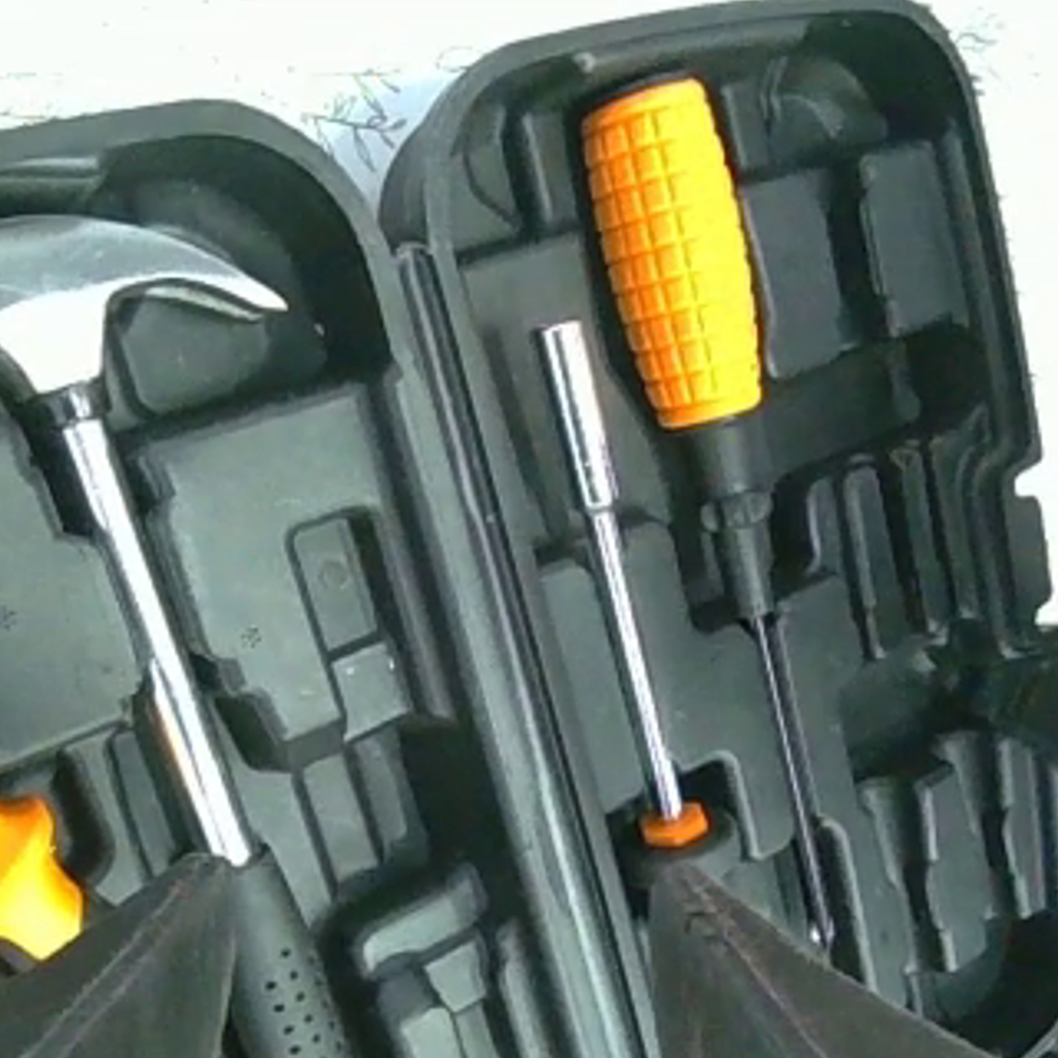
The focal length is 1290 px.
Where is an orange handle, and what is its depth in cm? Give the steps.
Pixel: (652, 147)
Edges: (640, 90), (713, 419)
Apparent span = sqrt((713 - 640)**2 + (419 - 90)**2) = 337 px
Actual span ~ 6.1 cm
Distance = focal length * actual span / apparent span = 1290 * 6.1 / 337 = 23.4 cm
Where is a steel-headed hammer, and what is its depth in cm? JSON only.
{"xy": [8, 302], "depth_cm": 18.5}
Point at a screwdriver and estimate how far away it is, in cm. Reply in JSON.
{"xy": [669, 226], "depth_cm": 23.9}
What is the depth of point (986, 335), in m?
0.288
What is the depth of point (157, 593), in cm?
20.2
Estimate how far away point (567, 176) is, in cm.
24.7
